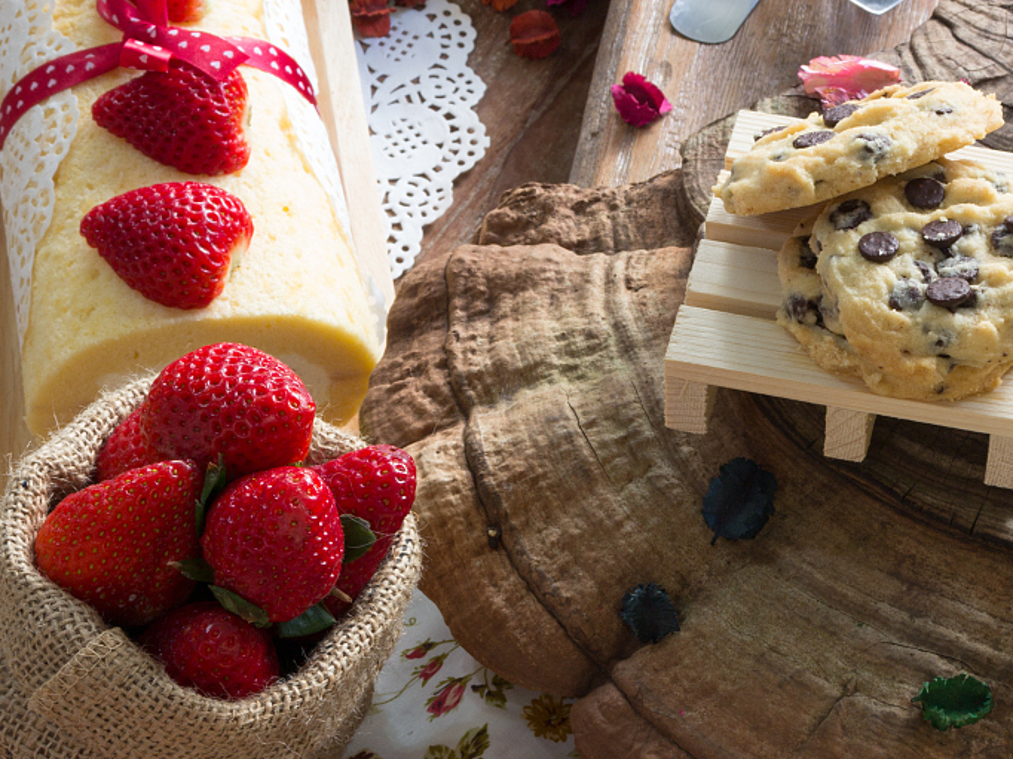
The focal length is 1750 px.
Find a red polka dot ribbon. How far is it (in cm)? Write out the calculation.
Position in the image: (144, 42)
Edge pixels: (2, 100), (284, 49)
Size in pixels = √((284 - 2)² + (100 - 49)²) = 287 px
Physical size ≈ 8.2 cm
Depth = focal length × physical size / size in pixels = 1750 × 8.2 / 287 = 50.0 cm
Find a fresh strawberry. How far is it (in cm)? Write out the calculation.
Position in the image: (230, 409)
Edge pixels: (143, 400), (314, 421)
Size in pixels = √((314 - 143)² + (421 - 400)²) = 172 px
Physical size ≈ 3.6 cm
Depth = focal length × physical size / size in pixels = 1750 × 3.6 / 172 = 36.6 cm
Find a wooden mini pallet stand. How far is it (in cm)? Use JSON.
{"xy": [785, 369], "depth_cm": 39.7}
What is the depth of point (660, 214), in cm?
48.2
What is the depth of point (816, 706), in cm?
39.9
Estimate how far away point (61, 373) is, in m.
0.468
